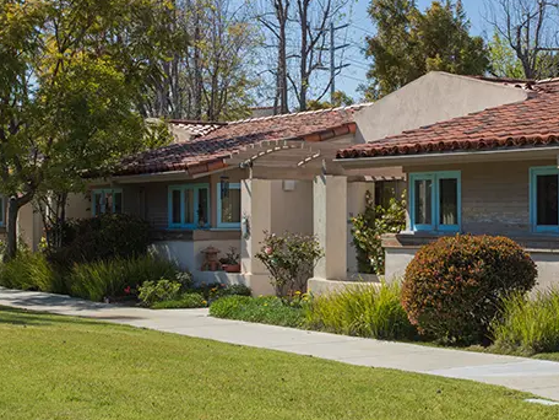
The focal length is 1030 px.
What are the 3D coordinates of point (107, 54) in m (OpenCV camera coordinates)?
(-4.61, -4.15, 27.63)

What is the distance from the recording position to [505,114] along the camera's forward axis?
18.6m

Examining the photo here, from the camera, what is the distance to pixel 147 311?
2067 cm

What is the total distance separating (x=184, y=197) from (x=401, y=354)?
1305cm

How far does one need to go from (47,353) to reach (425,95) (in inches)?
485

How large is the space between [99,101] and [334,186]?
843 cm

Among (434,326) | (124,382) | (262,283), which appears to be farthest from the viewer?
(262,283)

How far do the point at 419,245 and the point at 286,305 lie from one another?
2829 millimetres

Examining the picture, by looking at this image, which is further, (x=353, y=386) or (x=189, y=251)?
(x=189, y=251)

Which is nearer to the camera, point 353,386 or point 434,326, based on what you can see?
point 353,386

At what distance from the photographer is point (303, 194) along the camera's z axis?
25180mm

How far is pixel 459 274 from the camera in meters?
14.3

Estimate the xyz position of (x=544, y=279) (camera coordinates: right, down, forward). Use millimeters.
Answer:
(4055, 1059, 15592)

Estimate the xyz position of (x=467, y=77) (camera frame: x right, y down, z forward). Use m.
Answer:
(3.89, -2.73, 21.14)

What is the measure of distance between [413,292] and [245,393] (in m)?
5.39

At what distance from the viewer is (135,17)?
27.2 metres

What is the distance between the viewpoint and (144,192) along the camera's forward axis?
91.4ft

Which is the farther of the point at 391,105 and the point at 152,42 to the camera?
the point at 152,42

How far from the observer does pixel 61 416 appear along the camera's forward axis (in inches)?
334

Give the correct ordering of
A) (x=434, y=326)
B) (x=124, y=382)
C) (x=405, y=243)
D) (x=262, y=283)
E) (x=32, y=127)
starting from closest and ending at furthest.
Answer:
1. (x=124, y=382)
2. (x=434, y=326)
3. (x=405, y=243)
4. (x=262, y=283)
5. (x=32, y=127)

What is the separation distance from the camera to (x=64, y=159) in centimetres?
2573

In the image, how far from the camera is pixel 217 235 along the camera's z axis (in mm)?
24452

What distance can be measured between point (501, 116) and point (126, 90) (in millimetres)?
11479
